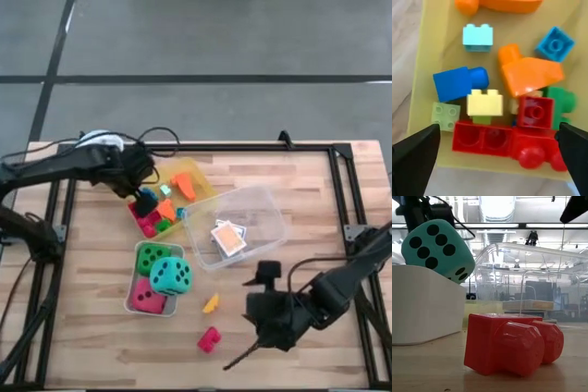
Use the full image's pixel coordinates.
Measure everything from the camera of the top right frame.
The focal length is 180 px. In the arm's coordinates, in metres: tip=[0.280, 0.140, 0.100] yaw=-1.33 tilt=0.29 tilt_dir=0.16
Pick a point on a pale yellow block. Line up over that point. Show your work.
Pale yellow block: pixel (486, 102)
Where the gripper would land: (492, 116)
Error right in the picture ≈ -0.005 m
Error up in the picture ≈ 0.013 m
Picture right, in the arm's axes = (cos(yaw), sin(yaw)) = (cos(-1.33), sin(-1.33)) = (0.238, -0.971)
Picture up, in the arm's axes = (-sin(yaw), cos(yaw)) = (0.971, 0.238)
Move = error right × picture right + error up × picture up = -0.005 × (0.238, -0.971) + 0.013 × (0.971, 0.238) = (0.011, 0.008) m
New position = tip + move = (0.280, 0.140) + (0.011, 0.008) = (0.291, 0.148) m
Distance to move = √(0.011² + 0.008²) = 0.014 m
Lined up already (within 0.02 m)? 0.014 < 0.02, so yes
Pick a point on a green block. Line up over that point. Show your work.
Green block: pixel (558, 100)
Where the gripper would land: (492, 116)
Error right in the picture ≈ 0.078 m
Error up in the picture ≈ 0.012 m
Picture right, in the arm's axes = (cos(yaw), sin(yaw)) = (cos(-1.33), sin(-1.33)) = (0.238, -0.971)
Picture up, in the arm's axes = (-sin(yaw), cos(yaw)) = (0.971, 0.238)
Move = error right × picture right + error up × picture up = 0.078 × (0.238, -0.971) + 0.012 × (0.971, 0.238) = (0.030, -0.073) m
New position = tip + move = (0.280, 0.140) + (0.030, -0.073) = (0.310, 0.067) m
Distance to move = √(0.030² + (-0.073)²) = 0.079 m
Lined up already (within 0.02 m)? 0.079 ≥ 0.02, so no
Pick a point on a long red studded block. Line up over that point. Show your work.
Long red studded block: pixel (494, 141)
Where the gripper would land: (492, 116)
Error right in the picture ≈ 0.005 m
Error up in the picture ≈ -0.033 m
Picture right, in the arm's axes = (cos(yaw), sin(yaw)) = (cos(-1.33), sin(-1.33)) = (0.238, -0.971)
Picture up, in the arm's axes = (-sin(yaw), cos(yaw)) = (0.971, 0.238)
Move = error right × picture right + error up × picture up = 0.005 × (0.238, -0.971) + (-0.033) × (0.971, 0.238) = (-0.031, -0.013) m
New position = tip + move = (0.280, 0.140) + (-0.031, -0.013) = (0.249, 0.127) m
Distance to move = √((-0.031)² + (-0.013)²) = 0.034 m
Lined up already (within 0.02 m)? 0.034 ≥ 0.02, so no
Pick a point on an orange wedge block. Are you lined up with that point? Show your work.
Orange wedge block: pixel (529, 73)
Where the gripper would land: (492, 116)
Error right in the picture ≈ 0.044 m
Error up in the picture ≈ 0.043 m
Picture right, in the arm's axes = (cos(yaw), sin(yaw)) = (cos(-1.33), sin(-1.33)) = (0.238, -0.971)
Picture up, in the arm's axes = (-sin(yaw), cos(yaw)) = (0.971, 0.238)
Move = error right × picture right + error up × picture up = 0.044 × (0.238, -0.971) + 0.043 × (0.971, 0.238) = (0.052, -0.032) m
New position = tip + move = (0.280, 0.140) + (0.052, -0.032) = (0.332, 0.108) m
Distance to move = √(0.052² + (-0.032)²) = 0.061 m
Lined up (within 0.02 m)? 0.061 ≥ 0.02, so no
